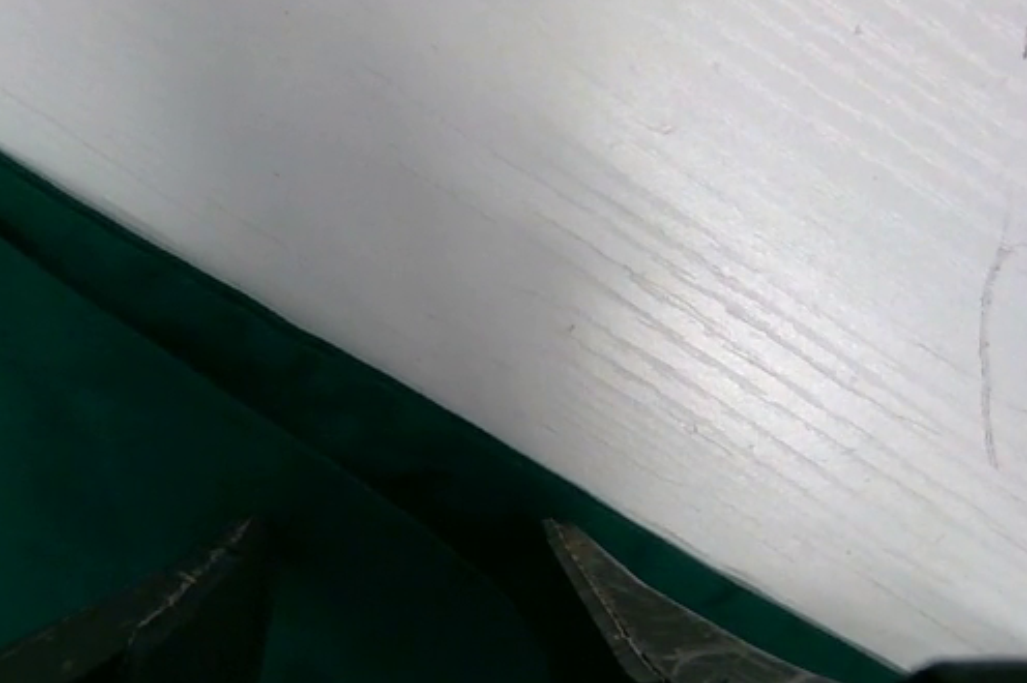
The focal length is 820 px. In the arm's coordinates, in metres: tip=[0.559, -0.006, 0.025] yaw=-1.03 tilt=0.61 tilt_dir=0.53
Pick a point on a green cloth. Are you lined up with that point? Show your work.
Green cloth: pixel (36, 406)
Spot straight below the gripper: (403, 530)
Error right in the image ≈ -0.068 m
Error up in the image ≈ 0.023 m
Image right, in the arm's axes = (cos(yaw), sin(yaw)) = (cos(-1.03), sin(-1.03)) = (0.515, -0.857)
Image up, in the arm's axes = (-sin(yaw), cos(yaw)) = (0.857, 0.515)
Move = error right * image right + error up * image up = -0.068 * (0.515, -0.857) + 0.023 * (0.857, 0.515) = (-0.015, 0.070) m
Target = tip + move = (0.559, -0.006) + (-0.015, 0.070) = (0.544, 0.064) m
Distance to move = sqrt((-0.015)^2 + 0.070^2) = 0.072 m
Lined up (within 0.02 m)? 0.072 >= 0.02, so no
